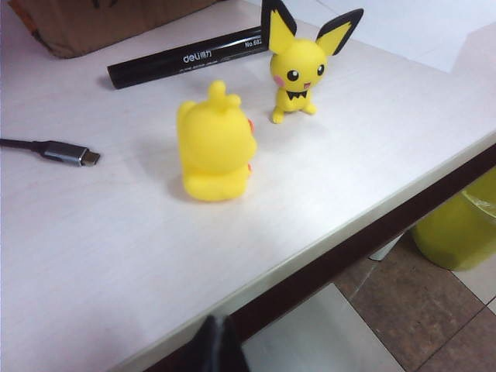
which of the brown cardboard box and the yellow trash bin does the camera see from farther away the yellow trash bin
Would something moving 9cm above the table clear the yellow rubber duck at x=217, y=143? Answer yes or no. yes
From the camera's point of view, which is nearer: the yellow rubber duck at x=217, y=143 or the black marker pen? the yellow rubber duck
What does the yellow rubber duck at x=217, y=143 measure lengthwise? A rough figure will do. about 6cm
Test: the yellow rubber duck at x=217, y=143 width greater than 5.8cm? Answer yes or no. no
